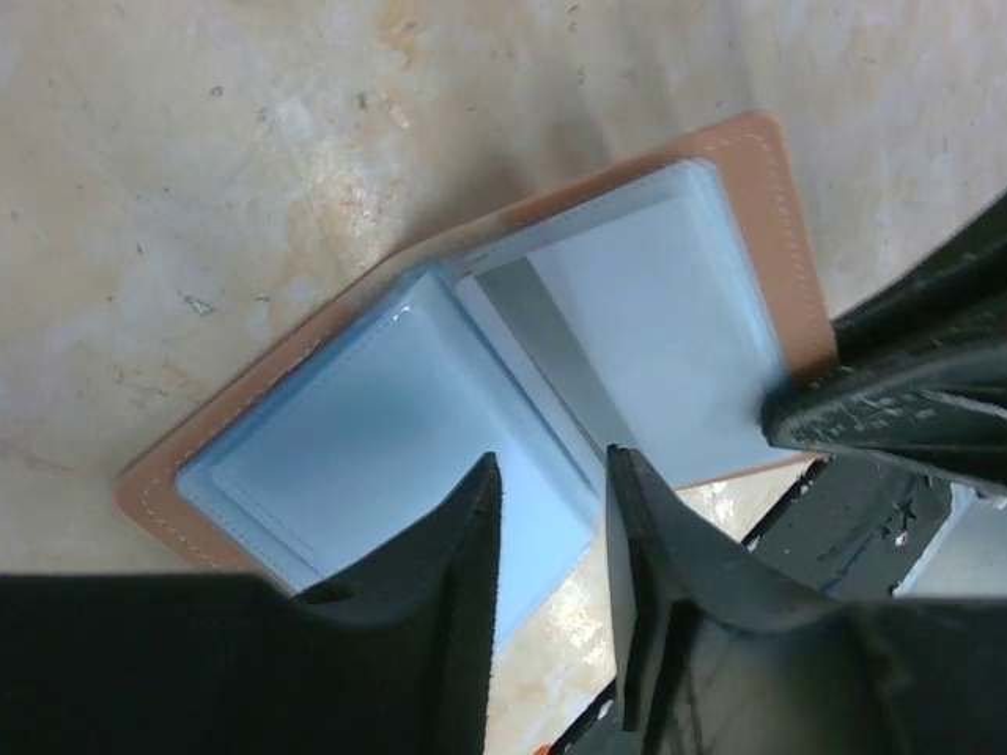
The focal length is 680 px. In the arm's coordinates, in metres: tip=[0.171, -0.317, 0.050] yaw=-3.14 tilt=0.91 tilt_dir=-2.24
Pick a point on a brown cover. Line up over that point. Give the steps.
Brown cover: at (740, 145)
Going straight down, the gripper lands at: (496, 438)
Offset right in the picture ≈ 0.022 m
Offset up in the picture ≈ 0.066 m
Picture right, in the arm's axes = (cos(yaw), sin(yaw)) = (cos(-3.14), sin(-3.14)) = (-1.000, -0.002)
Picture up, in the arm's axes = (-sin(yaw), cos(yaw)) = (0.002, -1.000)
Move = offset right * picture right + offset up * picture up = 0.022 * (-1.000, -0.002) + 0.066 * (0.002, -1.000) = (-0.022, -0.066) m
Goal = tip + move = (0.171, -0.317) + (-0.022, -0.066) = (0.149, -0.383) m
Distance to move = sqrt((-0.022)^2 + (-0.066)^2) = 0.070 m
Lined up to begin with (within 0.02 m)? 0.070 >= 0.02, so no
